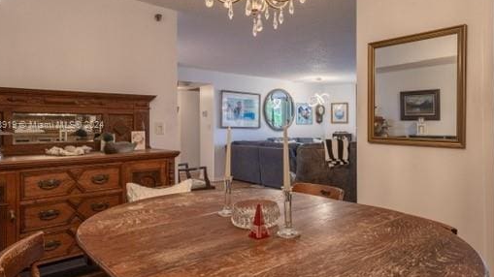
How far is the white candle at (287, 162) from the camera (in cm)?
124.1
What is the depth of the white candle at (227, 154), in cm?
153.2
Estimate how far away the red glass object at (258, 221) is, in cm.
123.2
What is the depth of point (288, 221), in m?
1.265
